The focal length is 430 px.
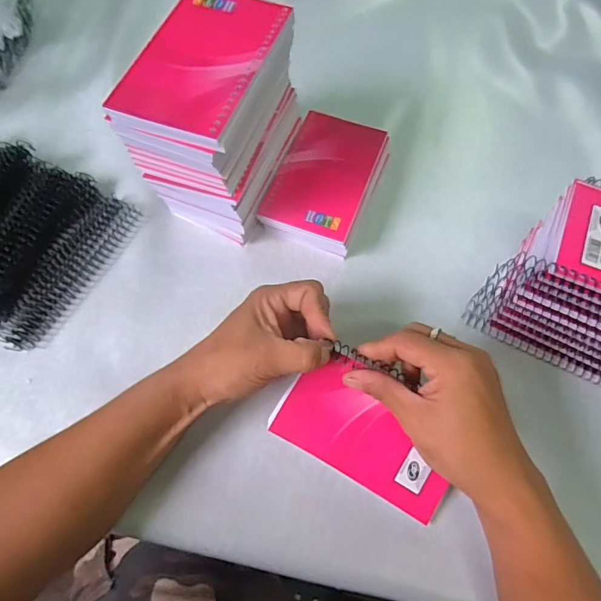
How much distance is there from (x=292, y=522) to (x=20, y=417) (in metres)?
0.223

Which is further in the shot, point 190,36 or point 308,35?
point 308,35

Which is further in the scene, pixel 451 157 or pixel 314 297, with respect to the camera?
pixel 451 157

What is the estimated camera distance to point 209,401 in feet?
0.966

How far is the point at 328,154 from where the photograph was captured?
38.7cm

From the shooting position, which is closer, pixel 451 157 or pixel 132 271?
pixel 132 271

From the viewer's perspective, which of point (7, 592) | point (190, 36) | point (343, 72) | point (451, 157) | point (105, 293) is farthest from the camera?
point (343, 72)

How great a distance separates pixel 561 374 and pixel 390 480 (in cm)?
16.3

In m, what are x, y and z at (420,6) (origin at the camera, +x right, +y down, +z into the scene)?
(0.145, -0.354, 0.505)

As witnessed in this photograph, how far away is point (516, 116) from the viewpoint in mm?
451

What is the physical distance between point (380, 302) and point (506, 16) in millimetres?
388

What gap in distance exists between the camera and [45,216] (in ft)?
1.227

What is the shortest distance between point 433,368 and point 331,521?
5.52 inches

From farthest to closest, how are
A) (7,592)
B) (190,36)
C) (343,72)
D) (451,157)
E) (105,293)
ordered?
1. (343,72)
2. (451,157)
3. (105,293)
4. (190,36)
5. (7,592)

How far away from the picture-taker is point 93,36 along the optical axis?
0.504m

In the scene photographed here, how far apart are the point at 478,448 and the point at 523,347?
0.138 metres

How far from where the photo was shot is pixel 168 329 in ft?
1.176

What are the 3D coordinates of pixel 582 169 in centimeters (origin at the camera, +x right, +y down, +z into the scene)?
(27.9, -13.0, 41.8)

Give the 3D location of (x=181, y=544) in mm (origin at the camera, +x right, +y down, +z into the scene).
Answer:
(-83, 170, 303)

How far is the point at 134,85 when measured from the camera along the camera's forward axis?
0.882 feet

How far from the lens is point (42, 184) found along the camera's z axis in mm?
396

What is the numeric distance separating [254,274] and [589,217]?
0.259 m

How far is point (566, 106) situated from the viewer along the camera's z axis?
44.7cm
